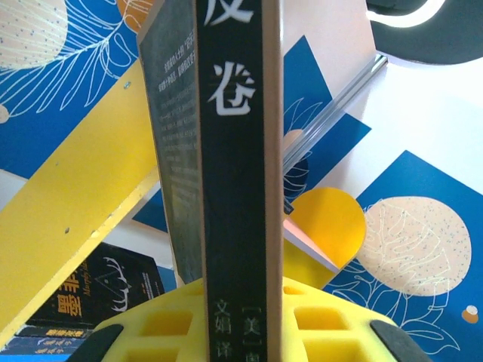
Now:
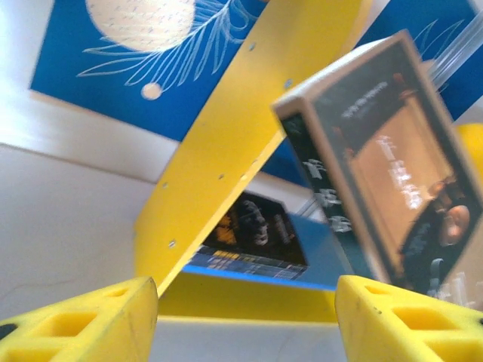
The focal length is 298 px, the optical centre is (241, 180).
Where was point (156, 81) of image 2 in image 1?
[3, 103]
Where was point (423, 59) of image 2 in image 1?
[293, 128]
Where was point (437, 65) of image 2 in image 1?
[303, 135]
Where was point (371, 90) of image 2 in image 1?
hidden
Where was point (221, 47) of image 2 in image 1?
[97, 79]
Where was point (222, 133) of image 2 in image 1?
[78, 176]
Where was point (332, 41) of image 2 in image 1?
hidden
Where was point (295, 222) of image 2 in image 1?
[164, 281]
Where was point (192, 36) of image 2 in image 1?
[61, 61]
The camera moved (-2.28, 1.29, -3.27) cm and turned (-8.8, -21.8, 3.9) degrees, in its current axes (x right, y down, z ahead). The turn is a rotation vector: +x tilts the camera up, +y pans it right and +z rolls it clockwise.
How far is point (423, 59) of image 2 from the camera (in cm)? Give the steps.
Match in image 1: (293, 128)
Lens distortion: small
Without the rotation = (293, 128) rotated by (8.8, 21.8, -3.9) degrees = (424, 57)
Disparity in y = 57 - 59 = -2 px, too small to triangulate
Depth by eye: about 75.3 cm
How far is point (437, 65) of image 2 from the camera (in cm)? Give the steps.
Match in image 1: (303, 135)
Lens distortion: small
Without the rotation = (303, 135) rotated by (8.8, 21.8, -3.9) degrees = (439, 64)
Disparity in x = 439 - 437 = 2 px, too small to triangulate
Depth by eye: about 76.6 cm
